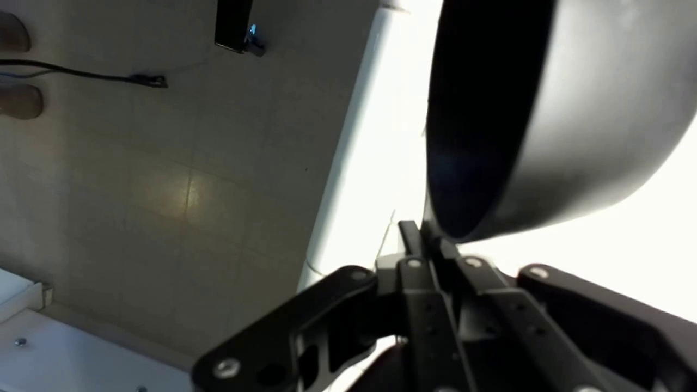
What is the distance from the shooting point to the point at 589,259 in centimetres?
21.5

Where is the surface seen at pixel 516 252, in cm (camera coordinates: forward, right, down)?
(22.2, 9.2, 3.0)

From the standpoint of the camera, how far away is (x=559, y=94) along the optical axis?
7.3 centimetres

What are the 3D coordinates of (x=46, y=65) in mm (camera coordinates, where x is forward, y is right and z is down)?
(1304, -994, -437)

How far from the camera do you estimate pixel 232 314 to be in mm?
1540

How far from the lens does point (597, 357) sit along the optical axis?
0.10 meters

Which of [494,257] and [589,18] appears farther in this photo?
[494,257]

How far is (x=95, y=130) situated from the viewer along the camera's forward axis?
53.85 inches

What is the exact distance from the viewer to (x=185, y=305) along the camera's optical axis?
1.57 m

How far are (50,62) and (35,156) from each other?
0.37m

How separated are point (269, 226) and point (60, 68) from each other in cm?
84.4

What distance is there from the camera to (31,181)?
4.951ft

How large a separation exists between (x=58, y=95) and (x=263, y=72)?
0.75 m

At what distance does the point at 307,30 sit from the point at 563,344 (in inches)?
45.21

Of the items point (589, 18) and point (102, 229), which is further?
point (102, 229)

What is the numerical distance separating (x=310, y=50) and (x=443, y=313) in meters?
1.13

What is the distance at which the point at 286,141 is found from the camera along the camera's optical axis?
1244 mm

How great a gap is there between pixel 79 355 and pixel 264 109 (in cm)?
119.3

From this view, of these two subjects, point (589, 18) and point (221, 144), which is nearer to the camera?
point (589, 18)

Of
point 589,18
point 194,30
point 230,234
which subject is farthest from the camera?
point 230,234

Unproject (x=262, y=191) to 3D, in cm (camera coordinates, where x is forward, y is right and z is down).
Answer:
(132.6, -29.4, -2.4)

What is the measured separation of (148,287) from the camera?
1.58m

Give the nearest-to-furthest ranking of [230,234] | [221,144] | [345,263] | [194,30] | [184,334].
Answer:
[345,263] → [194,30] → [221,144] → [230,234] → [184,334]
